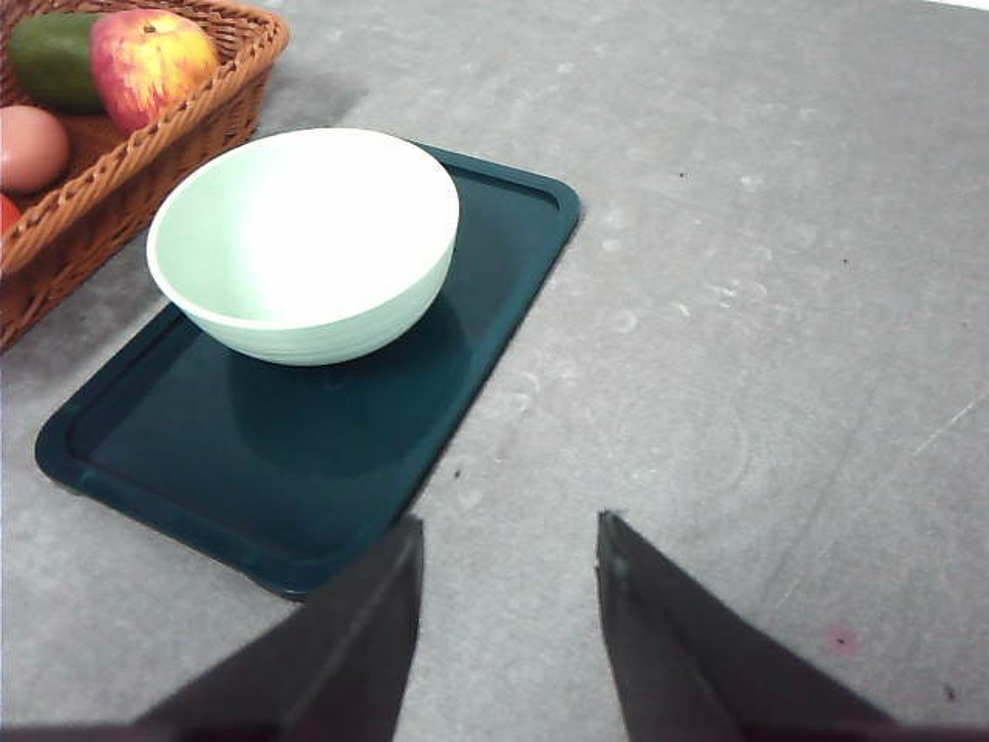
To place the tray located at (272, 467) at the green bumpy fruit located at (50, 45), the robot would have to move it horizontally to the left in the image.
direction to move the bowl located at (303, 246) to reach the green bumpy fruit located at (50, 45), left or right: left
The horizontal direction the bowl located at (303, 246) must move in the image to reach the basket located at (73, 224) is left.
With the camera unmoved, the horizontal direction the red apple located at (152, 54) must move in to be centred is right.
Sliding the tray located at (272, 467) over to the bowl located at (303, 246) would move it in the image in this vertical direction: up.
